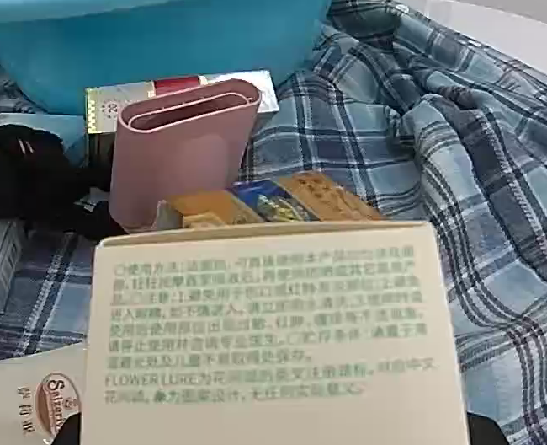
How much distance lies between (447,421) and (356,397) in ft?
0.046

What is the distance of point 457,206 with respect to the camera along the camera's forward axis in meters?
0.200

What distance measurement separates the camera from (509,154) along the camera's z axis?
0.709 ft

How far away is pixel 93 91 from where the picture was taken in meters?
0.197

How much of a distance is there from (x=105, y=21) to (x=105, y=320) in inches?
6.02

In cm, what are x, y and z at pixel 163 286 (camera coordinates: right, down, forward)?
(-1.7, 1.0, 7.8)

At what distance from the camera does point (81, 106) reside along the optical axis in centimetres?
24.4

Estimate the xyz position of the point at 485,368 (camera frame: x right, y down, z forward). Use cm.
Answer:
(7.2, 4.9, 16.0)

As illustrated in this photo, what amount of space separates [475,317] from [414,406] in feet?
0.415

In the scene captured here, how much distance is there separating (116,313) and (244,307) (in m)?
0.020

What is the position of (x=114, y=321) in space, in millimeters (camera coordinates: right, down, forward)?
(-25, 15, 77)

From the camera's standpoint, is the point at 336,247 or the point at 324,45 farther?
the point at 324,45

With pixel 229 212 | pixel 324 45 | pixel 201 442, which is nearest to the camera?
pixel 201 442

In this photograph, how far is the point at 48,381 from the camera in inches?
5.48

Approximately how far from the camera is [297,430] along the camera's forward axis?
0.220ft

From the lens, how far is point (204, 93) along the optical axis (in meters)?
0.190

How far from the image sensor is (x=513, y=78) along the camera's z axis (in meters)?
0.326

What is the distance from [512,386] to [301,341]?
120 millimetres

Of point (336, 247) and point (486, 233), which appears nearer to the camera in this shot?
point (336, 247)

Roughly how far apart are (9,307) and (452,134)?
0.661ft

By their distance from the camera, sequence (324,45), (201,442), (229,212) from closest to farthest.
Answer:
(201,442) < (229,212) < (324,45)

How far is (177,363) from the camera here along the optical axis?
0.238ft

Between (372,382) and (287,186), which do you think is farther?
(287,186)
